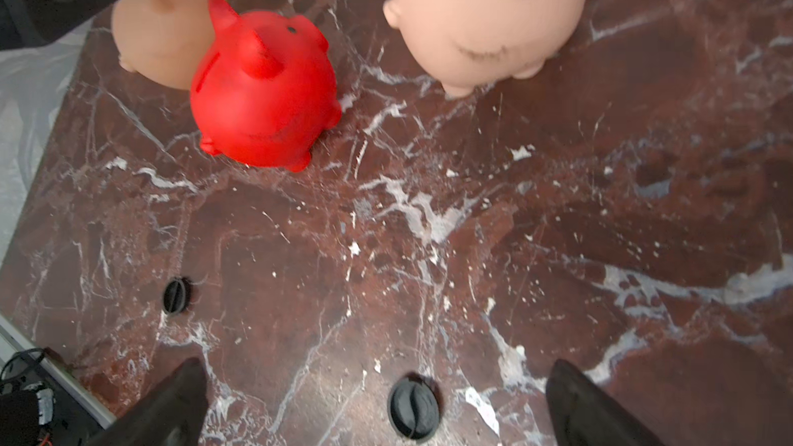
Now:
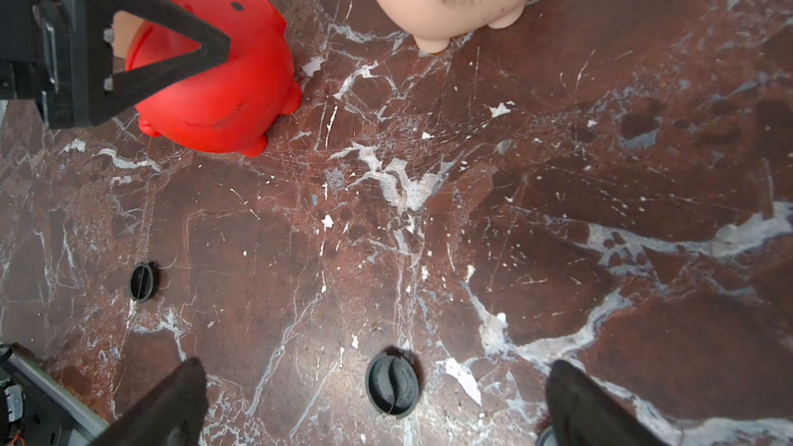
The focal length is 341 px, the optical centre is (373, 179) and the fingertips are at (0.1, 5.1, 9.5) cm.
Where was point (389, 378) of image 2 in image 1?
[410, 403]
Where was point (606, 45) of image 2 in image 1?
[622, 99]
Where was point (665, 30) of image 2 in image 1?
[677, 88]
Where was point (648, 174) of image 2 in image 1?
[662, 221]
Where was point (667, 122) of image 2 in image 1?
[680, 173]
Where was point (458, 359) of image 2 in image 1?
[477, 389]
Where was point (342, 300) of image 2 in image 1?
[367, 324]
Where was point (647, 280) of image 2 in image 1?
[661, 322]
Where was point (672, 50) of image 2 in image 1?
[684, 107]
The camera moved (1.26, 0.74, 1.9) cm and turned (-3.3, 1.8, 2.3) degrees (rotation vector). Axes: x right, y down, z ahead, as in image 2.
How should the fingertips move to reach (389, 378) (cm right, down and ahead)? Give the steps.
Same point in image 1: (410, 403)
Lens distortion: small
With the camera's turn undone = (410, 403) rotated by (3.3, -1.8, -2.3) degrees = (406, 374)
Parallax in x = 406 - 389 = 17 px
Pixels from centre = 406 - 373 = 33 px
Depth = (focal length * move right - pixels from centre * move ahead) / parallax = (341 * 1.26 - 33 * 1.9) / 17 = (429.66 - 62.7) / 17 = 366.96 / 17 = 21.6 cm
Right of the camera ~ 1.1 cm
Down from the camera ~ 11.8 cm
Offset = (right, down, depth) - fingertips = (1.1, 11.8, 21.6) - (0.1, 5.1, 9.5) = (1.0, 6.7, 12.1) cm
Between the fingers? no
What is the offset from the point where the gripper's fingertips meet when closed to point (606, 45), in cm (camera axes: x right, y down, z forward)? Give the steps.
Same point in image 1: (622, 99)
Lens distortion: small, but non-square pixels can throw off triangulation
Estimated depth ~ 20.4 cm
Right of the camera ~ 14.1 cm
Down from the camera ~ -7.5 cm
Offset = (right, down, depth) - fingertips = (14.1, -7.5, 20.4) - (0.1, 5.1, 9.5) = (14.0, -12.6, 10.9) cm
Between the fingers? no
